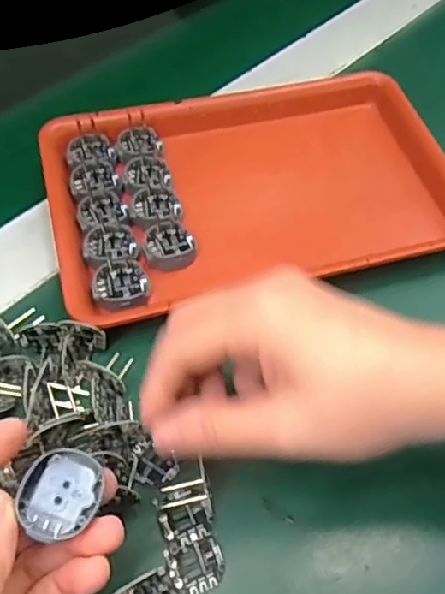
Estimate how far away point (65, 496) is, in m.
0.192
